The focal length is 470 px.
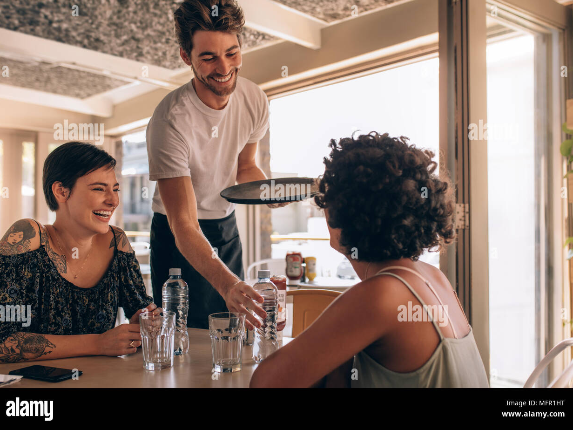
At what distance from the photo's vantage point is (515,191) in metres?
2.31

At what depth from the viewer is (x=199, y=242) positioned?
1.49 meters

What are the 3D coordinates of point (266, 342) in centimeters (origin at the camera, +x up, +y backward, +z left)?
(-33, -122, 5)

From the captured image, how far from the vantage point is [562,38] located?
2480mm

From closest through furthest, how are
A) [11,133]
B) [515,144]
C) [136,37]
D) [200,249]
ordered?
[200,249] → [515,144] → [136,37] → [11,133]

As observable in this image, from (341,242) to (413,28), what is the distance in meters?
2.32

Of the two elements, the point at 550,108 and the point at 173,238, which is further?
the point at 550,108

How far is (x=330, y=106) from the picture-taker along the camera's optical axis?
373cm

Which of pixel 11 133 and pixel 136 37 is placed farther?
pixel 11 133

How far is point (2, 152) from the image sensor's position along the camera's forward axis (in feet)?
18.7

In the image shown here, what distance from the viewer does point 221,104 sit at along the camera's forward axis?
6.09 feet

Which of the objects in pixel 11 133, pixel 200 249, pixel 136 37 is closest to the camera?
pixel 200 249

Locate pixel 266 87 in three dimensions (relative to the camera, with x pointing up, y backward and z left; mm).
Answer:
(1078, -4023, 166)

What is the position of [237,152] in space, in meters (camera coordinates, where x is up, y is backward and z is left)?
(0.25, -1.93, 0.20)

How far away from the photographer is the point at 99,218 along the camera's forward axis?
1612 millimetres

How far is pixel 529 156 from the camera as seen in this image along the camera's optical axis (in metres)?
2.40

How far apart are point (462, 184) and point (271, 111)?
2.39m

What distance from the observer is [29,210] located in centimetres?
587

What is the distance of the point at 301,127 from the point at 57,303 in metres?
2.85

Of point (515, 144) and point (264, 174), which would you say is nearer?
point (264, 174)

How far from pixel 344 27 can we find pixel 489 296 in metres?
2.18

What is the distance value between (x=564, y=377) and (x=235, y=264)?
52.1 inches

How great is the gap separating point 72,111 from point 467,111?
5.36 meters
